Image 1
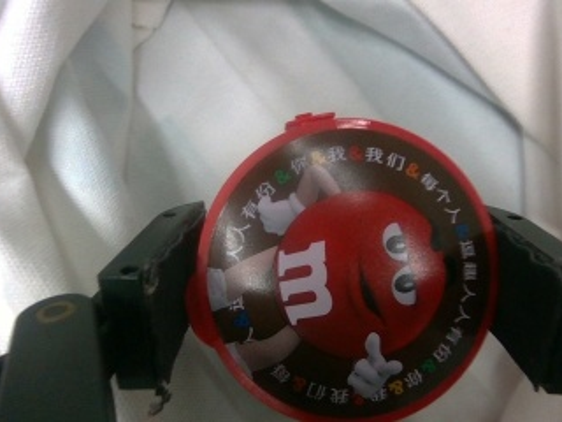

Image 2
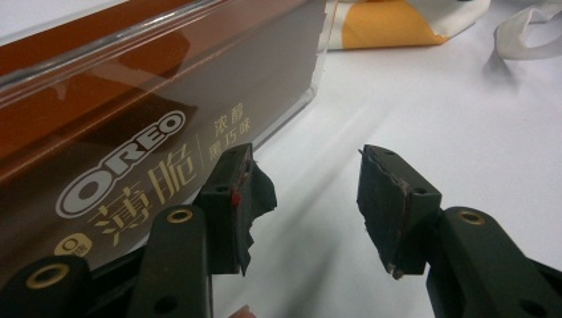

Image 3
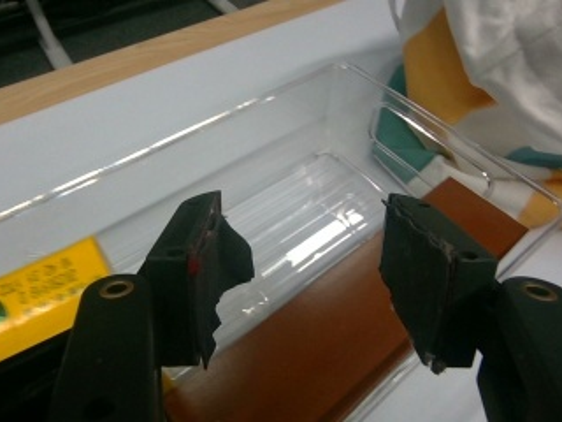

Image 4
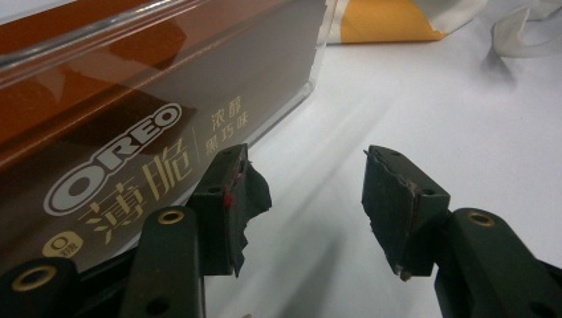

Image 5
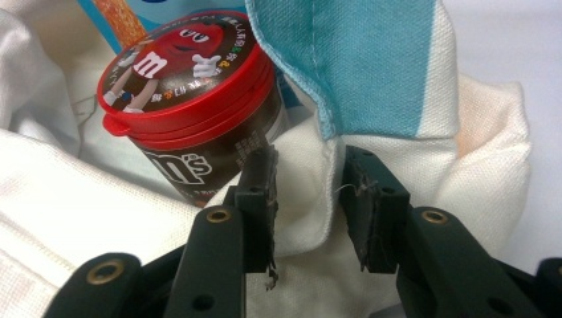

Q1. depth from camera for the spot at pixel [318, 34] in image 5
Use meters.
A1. roughly 0.096 m

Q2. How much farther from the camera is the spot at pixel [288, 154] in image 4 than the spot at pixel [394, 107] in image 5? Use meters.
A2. 0.042 m

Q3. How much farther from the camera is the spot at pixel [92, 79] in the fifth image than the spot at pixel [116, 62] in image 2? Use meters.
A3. 0.158 m

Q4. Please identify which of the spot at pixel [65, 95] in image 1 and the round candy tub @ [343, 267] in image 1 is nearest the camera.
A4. the round candy tub @ [343, 267] in image 1

